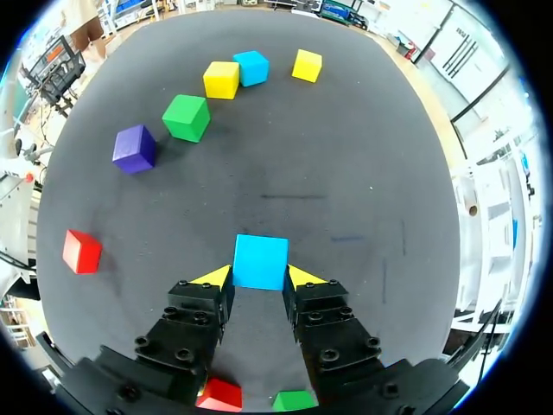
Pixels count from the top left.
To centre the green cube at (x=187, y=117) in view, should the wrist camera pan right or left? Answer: left
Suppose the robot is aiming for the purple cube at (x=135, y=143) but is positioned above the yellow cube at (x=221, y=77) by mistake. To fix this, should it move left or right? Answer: left
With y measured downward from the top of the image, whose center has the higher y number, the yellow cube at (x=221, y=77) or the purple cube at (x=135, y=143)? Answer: the purple cube
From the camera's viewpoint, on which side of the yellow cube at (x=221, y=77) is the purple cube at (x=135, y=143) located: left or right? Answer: left
